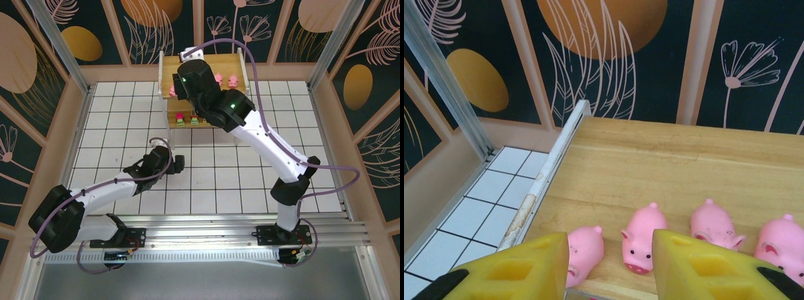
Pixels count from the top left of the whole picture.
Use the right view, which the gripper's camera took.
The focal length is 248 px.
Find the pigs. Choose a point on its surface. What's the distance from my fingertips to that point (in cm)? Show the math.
Where the fingertips would meet: at (609, 243), depth ≈ 9.3 cm
Pigs: at (645, 241), depth ≈ 17.0 cm
Ahead = object depth - fingertip depth = 17.0 - 9.3 = 7.7 cm
Right of the fingertips ≈ 2.6 cm
Down from the fingertips ≈ 2.6 cm
Straight-line distance = sqrt(ahead^2 + right^2 + down^2) = sqrt(7.7^2 + 2.6^2 + 2.6^2) = 8.5 cm
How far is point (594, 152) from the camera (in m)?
0.272
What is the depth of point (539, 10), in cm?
45.7
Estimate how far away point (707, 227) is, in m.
0.173
